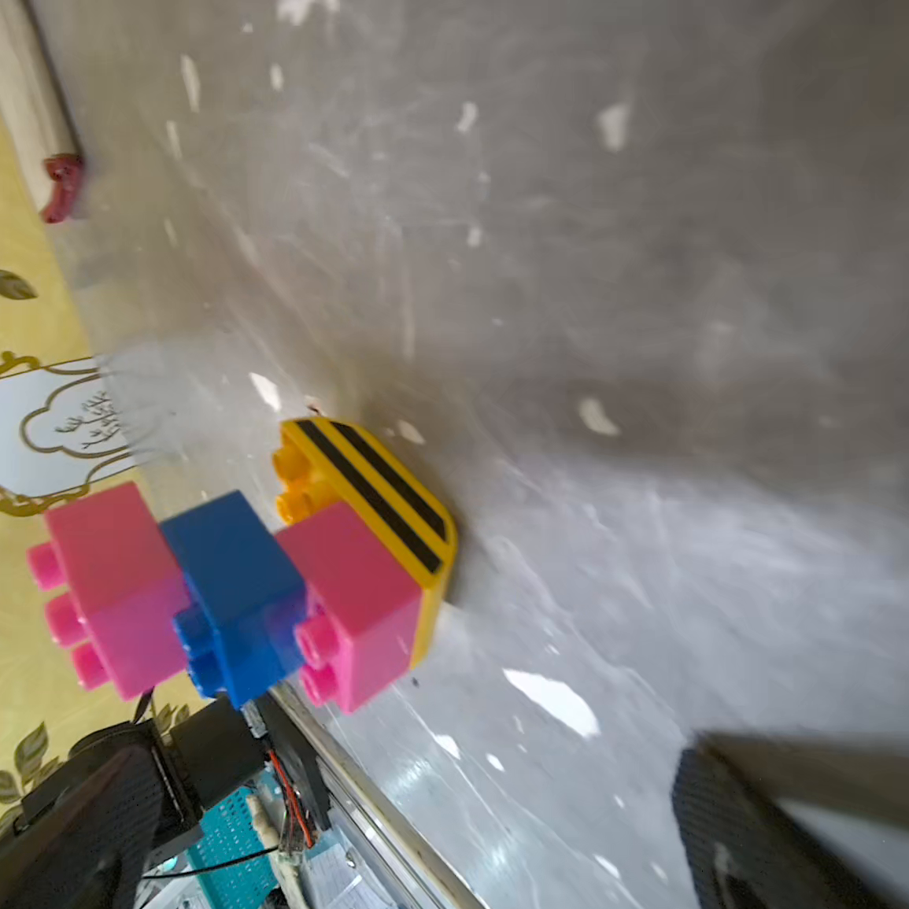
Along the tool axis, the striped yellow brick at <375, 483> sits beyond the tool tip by 5 centimetres.
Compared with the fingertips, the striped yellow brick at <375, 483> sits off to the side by 1 centimetre left.
